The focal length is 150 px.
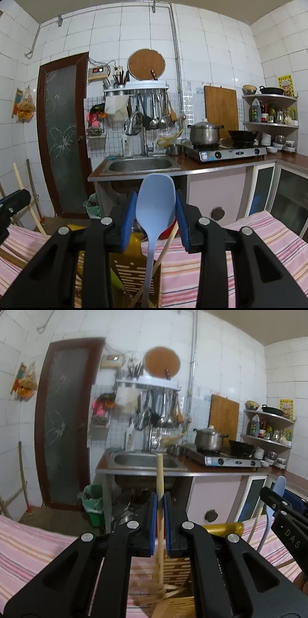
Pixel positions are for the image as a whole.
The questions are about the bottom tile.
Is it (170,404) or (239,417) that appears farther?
(239,417)

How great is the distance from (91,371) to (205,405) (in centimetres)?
120.7

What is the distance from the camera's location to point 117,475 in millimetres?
938

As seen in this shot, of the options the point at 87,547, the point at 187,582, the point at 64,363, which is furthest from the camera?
the point at 64,363

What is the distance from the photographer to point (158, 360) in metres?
1.159

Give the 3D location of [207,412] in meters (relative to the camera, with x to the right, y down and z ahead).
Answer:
(0.571, -0.549, 1.432)

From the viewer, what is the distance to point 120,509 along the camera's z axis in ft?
4.002

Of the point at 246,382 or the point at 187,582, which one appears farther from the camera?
the point at 246,382

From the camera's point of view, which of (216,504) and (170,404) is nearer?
(216,504)

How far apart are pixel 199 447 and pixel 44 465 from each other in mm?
1560

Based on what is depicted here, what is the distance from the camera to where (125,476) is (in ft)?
3.026

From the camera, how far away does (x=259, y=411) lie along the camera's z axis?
53.22 inches

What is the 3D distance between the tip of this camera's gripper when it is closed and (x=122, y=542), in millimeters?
70

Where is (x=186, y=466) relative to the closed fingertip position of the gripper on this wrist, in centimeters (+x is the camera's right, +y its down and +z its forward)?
(23.4, -1.4, 91.2)

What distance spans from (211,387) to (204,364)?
0.934 feet

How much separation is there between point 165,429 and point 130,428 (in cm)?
32.4

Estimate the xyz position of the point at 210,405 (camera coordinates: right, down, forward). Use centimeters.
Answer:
(61.2, -63.9, 140.7)

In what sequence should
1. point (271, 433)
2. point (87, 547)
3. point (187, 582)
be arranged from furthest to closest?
point (271, 433), point (187, 582), point (87, 547)

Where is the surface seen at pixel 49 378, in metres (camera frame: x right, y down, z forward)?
(-1.079, -0.859, 1.001)

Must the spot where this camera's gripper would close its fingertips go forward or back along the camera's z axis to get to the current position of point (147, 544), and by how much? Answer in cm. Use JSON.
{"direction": "back", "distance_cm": 6.3}

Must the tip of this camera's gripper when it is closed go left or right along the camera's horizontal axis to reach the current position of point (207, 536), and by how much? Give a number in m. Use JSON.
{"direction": "right", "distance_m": 0.023}

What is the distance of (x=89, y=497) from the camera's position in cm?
122.9

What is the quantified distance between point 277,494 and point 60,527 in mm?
1610

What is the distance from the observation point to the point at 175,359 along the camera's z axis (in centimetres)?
118.5

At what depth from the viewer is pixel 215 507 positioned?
45.64 inches

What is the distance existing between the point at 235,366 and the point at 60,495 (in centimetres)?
262.0

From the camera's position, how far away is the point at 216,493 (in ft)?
3.621
